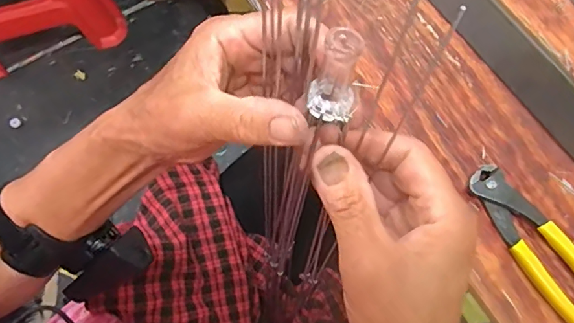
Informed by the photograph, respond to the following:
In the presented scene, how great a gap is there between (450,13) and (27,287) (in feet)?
1.343

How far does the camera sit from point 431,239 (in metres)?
0.214

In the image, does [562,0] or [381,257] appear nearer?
[381,257]

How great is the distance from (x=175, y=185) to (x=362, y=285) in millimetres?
300

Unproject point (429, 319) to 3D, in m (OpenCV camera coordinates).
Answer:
(0.064, 0.071, 0.206)

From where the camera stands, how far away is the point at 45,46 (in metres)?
1.322

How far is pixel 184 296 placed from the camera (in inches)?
16.80

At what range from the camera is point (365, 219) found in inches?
8.44

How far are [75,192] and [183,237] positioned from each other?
14.3 cm

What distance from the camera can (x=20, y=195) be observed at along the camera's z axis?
0.306 m

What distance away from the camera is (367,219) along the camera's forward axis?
215 mm

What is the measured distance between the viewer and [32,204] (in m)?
0.304

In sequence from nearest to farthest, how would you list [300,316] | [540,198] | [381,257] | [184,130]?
[381,257]
[184,130]
[540,198]
[300,316]

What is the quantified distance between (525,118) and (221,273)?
313 millimetres

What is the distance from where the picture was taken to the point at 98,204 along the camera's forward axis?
313 mm

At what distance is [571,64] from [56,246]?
1.437ft

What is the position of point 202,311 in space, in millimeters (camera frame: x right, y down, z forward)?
(-77, 138, 435)

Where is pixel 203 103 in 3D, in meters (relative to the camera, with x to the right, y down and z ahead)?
(-0.041, -0.029, 0.237)

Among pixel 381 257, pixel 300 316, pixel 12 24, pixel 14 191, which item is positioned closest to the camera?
pixel 381 257

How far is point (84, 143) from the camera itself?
11.29 inches

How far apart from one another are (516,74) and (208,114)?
294mm

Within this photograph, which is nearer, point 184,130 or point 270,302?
point 184,130
